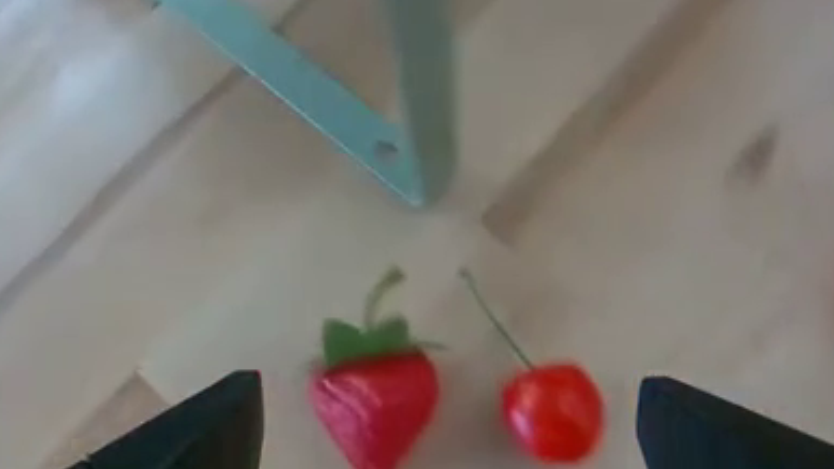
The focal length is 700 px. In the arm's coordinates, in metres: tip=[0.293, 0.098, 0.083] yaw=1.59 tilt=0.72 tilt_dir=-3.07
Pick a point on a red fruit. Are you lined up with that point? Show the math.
Red fruit: pixel (552, 403)
Going straight down, the gripper lands at: (443, 462)
Gap right in the picture ≈ 0.025 m
Gap up in the picture ≈ 0.011 m
Picture right, in the arm's axes = (cos(yaw), sin(yaw)) = (cos(1.59), sin(1.59)) = (-0.019, 1.000)
Picture up, in the arm's axes = (-sin(yaw), cos(yaw)) = (-1.000, -0.019)
Move = gap right × picture right + gap up × picture up = 0.025 × (-0.019, 1.000) + 0.011 × (-1.000, -0.019) = (-0.011, 0.025) m
New position = tip + move = (0.293, 0.098) + (-0.011, 0.025) = (0.282, 0.123) m
Length of the move = √((-0.011)² + 0.025²) = 0.027 m
Lined up (within 0.02 m)? 0.027 ≥ 0.02, so no
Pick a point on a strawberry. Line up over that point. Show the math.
Strawberry: pixel (374, 383)
Going straight down, the gripper lands at: (443, 462)
Gap right in the picture ≈ -0.016 m
Gap up in the picture ≈ 0.014 m
Picture right, in the arm's axes = (cos(yaw), sin(yaw)) = (cos(1.59), sin(1.59)) = (-0.019, 1.000)
Picture up, in the arm's axes = (-sin(yaw), cos(yaw)) = (-1.000, -0.019)
Move = gap right × picture right + gap up × picture up = -0.016 × (-0.019, 1.000) + 0.014 × (-1.000, -0.019) = (-0.014, -0.016) m
New position = tip + move = (0.293, 0.098) + (-0.014, -0.016) = (0.279, 0.082) m
Length of the move = √((-0.014)² + (-0.016)²) = 0.021 m
Lined up already (within 0.02 m)? 0.021 ≥ 0.02, so no
